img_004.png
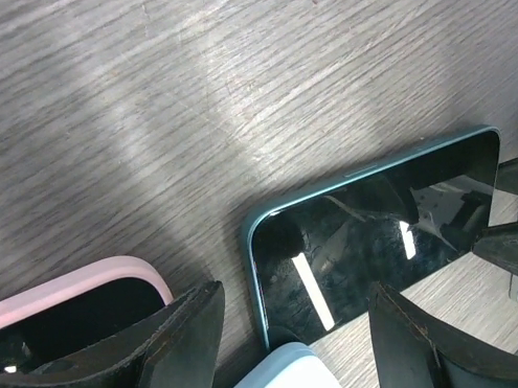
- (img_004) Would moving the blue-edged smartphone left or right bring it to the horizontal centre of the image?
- Left
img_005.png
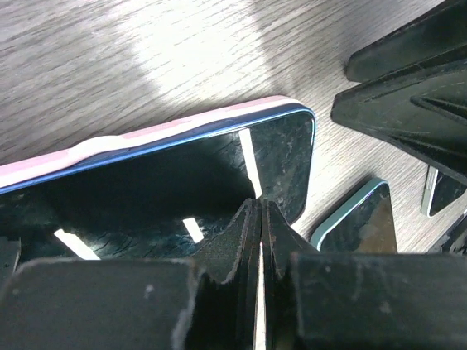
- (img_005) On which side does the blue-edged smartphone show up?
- Left
